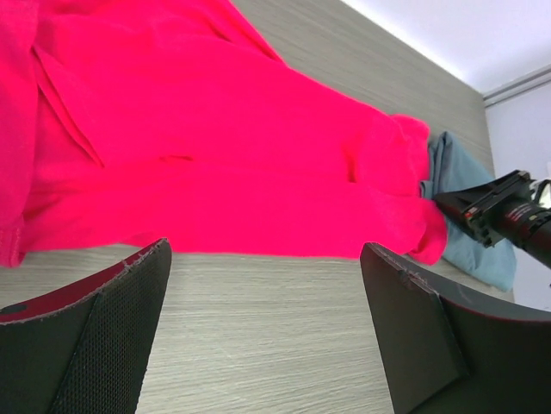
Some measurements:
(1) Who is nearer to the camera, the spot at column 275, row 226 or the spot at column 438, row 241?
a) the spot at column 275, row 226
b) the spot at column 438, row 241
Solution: a) the spot at column 275, row 226
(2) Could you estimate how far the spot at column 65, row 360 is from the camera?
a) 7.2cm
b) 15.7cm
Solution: a) 7.2cm
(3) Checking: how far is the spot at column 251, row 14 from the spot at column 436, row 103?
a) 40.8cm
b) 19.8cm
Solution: a) 40.8cm
